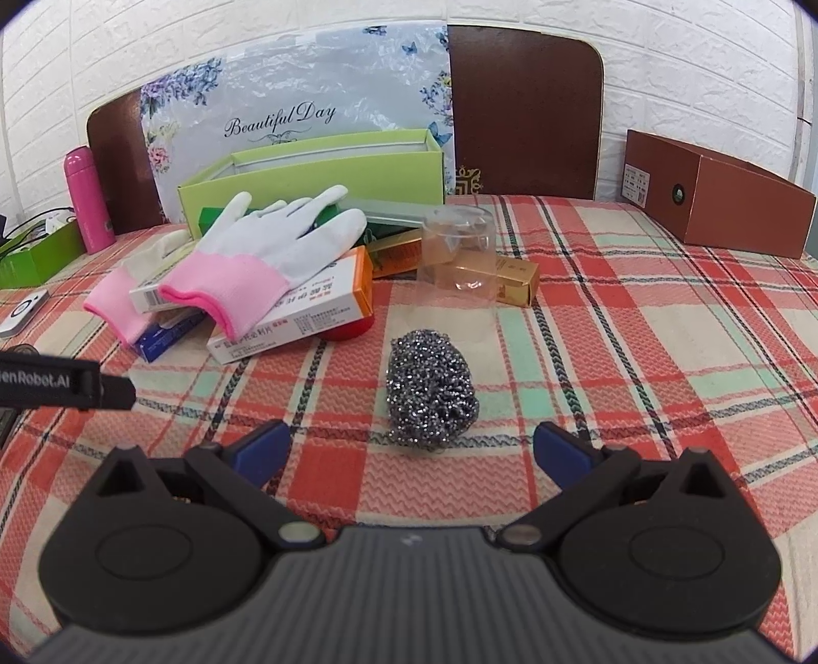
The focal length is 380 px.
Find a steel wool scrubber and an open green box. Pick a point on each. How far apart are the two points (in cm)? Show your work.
Steel wool scrubber: pixel (430, 388), depth ≈ 17.1 cm
Open green box: pixel (317, 171), depth ≈ 33.2 cm
Gap in the image plane ≈ 20.4 cm
Depth gap = 33.2 - 17.1 = 16.1 cm
Total distance = √(gap in the image plane² + depth gap²) = √(20.4² + 16.1²) = 26.0 cm
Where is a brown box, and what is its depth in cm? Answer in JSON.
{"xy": [716, 199], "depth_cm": 31.1}
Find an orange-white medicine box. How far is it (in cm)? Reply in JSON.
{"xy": [312, 312], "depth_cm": 22.1}
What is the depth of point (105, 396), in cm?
14.1
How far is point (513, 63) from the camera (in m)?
0.391
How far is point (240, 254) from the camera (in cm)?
23.9
